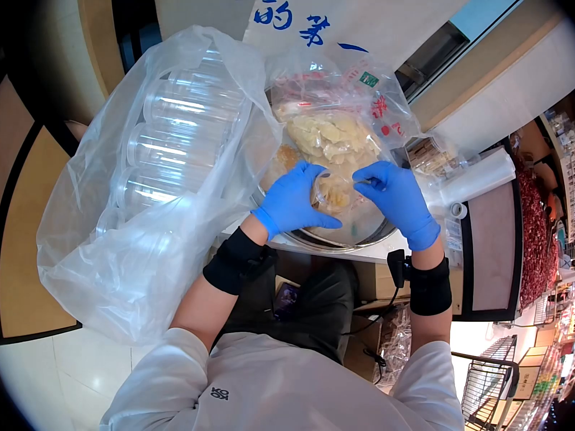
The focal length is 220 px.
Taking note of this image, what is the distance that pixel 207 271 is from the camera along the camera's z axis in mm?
320

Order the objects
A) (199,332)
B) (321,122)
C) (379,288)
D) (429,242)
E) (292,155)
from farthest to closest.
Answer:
(379,288)
(292,155)
(321,122)
(199,332)
(429,242)

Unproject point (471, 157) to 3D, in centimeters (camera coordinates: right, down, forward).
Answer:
(67.7, -21.2, 57.9)

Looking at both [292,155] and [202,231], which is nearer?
[202,231]

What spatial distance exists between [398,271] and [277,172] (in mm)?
328

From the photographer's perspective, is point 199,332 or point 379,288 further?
point 379,288

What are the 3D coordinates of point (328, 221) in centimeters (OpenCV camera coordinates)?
(6.7, 0.9, 35.7)

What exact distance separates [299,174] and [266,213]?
8.1 centimetres

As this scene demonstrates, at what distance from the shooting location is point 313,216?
0.347 meters

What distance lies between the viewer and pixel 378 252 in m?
0.514

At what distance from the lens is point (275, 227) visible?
0.323 m

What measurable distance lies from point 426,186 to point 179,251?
750 mm

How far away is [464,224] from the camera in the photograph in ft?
2.065

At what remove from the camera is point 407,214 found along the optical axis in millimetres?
272

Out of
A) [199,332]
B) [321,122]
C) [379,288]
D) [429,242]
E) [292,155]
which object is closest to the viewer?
[429,242]

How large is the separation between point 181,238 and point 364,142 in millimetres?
429

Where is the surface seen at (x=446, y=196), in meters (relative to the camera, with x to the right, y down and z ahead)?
(0.582, -0.067, 0.656)

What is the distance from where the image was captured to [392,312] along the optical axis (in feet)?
1.982

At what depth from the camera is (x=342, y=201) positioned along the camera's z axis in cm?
37.4

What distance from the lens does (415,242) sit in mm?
274

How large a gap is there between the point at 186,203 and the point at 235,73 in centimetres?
18.7

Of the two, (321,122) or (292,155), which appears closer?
(321,122)

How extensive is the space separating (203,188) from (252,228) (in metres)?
0.091
